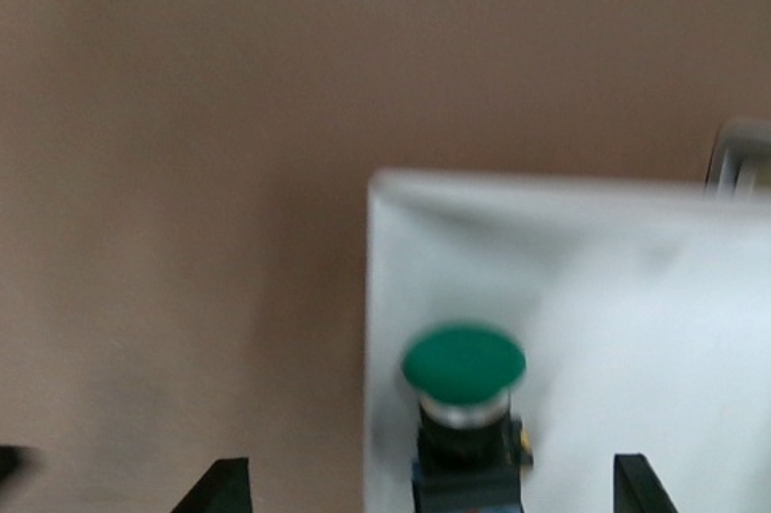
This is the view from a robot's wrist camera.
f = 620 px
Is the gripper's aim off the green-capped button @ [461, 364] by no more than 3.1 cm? Yes
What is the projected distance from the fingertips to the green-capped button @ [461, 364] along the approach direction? 0.049 m forward.
